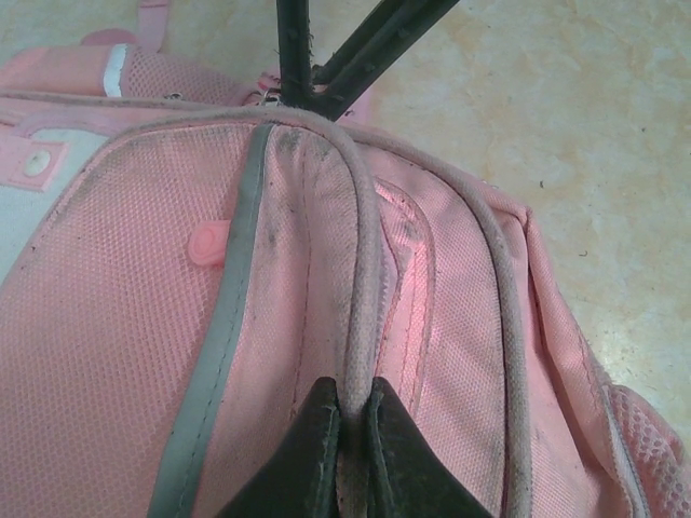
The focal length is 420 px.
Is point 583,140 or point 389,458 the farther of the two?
point 583,140

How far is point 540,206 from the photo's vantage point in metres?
0.263

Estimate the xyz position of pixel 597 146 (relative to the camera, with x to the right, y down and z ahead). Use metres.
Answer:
(0.170, -0.075, 0.280)

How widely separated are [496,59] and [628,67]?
0.094 metres

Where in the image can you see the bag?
(130, 282)

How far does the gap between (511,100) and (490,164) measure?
60 mm

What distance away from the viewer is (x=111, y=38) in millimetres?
354

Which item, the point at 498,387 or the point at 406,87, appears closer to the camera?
the point at 498,387

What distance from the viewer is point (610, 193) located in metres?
0.265

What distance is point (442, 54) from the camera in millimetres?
322

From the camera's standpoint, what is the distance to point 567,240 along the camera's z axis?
0.834ft

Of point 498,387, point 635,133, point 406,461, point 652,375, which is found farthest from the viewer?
point 635,133

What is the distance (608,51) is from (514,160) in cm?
12.8

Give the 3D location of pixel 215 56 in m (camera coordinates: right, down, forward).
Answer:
(-0.102, -0.163, 0.338)

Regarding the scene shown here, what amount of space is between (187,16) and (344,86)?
0.290m

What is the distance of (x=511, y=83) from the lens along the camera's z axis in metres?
0.306

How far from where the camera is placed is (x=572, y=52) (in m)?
0.314

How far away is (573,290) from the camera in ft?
0.786
